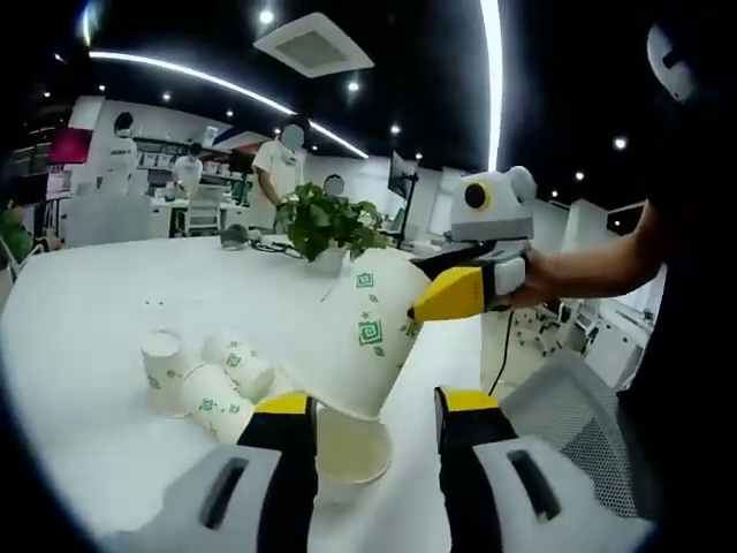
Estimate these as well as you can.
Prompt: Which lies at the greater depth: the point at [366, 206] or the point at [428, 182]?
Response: the point at [428, 182]

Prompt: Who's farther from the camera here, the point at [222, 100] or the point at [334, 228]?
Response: the point at [222, 100]

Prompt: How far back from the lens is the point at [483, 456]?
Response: 0.052 m

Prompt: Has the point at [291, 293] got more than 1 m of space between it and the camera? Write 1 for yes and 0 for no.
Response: 0

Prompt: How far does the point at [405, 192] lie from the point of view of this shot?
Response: 2.372 m

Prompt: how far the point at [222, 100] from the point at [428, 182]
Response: 5.089 m

